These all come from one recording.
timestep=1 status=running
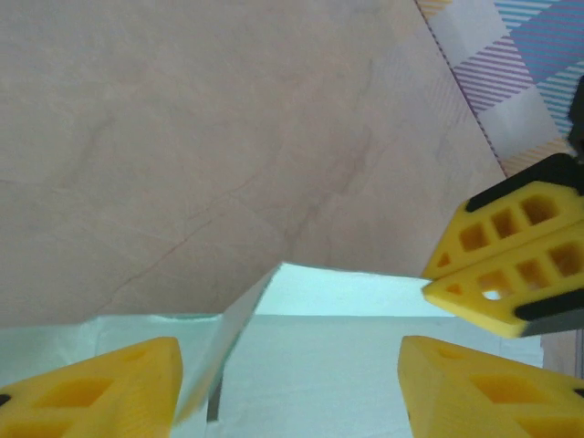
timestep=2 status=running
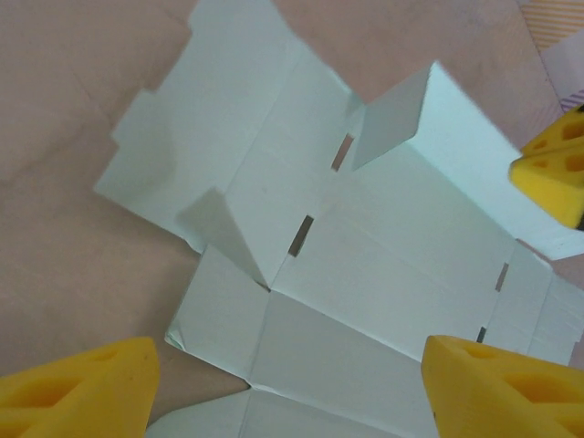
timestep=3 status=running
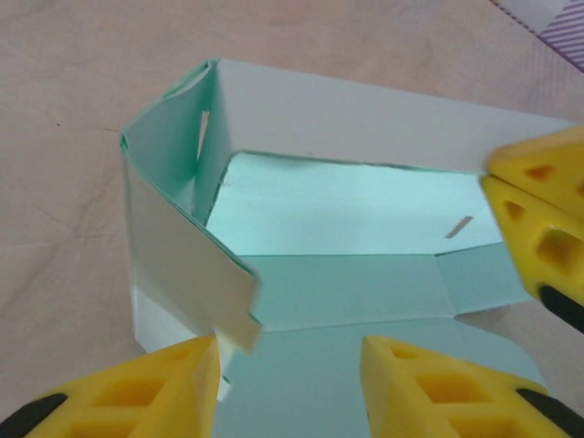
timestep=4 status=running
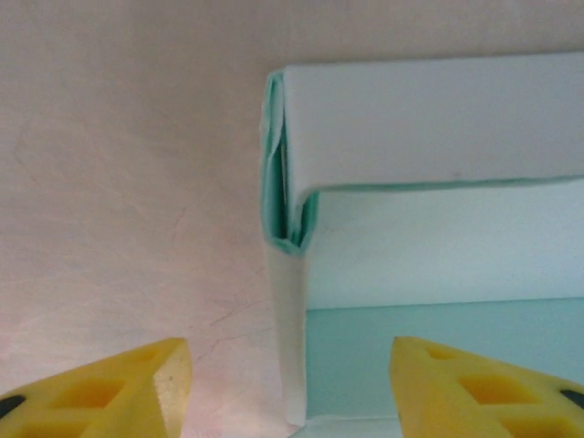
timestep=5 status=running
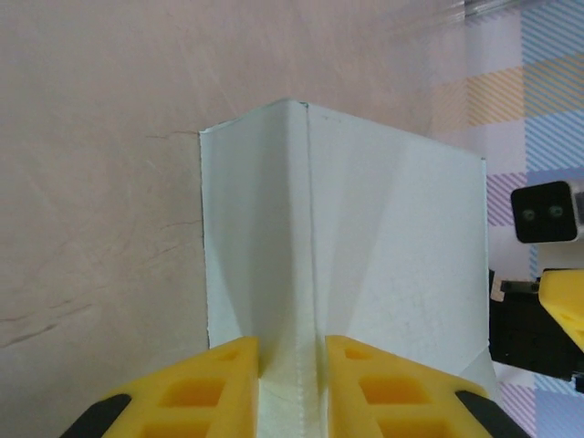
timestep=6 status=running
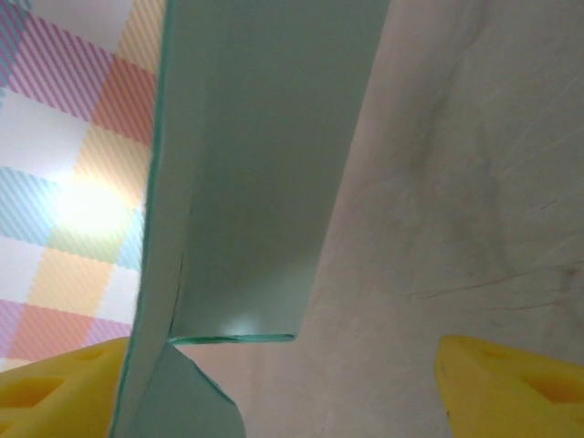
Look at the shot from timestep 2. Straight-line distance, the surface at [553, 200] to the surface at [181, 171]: 0.173 meters.
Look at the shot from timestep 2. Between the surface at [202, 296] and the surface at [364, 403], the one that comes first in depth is the surface at [202, 296].
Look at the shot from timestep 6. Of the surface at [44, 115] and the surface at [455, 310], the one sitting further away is the surface at [44, 115].
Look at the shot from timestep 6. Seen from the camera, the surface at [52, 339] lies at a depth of 0.509 meters.
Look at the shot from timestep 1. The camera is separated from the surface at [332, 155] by 0.260 meters.
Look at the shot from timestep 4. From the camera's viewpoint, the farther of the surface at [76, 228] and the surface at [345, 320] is the surface at [345, 320].
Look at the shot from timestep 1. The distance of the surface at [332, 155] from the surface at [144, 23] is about 0.142 meters.
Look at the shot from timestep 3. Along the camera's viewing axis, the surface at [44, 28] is 0.225 meters out.
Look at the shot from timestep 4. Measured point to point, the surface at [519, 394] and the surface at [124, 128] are 0.097 meters apart.
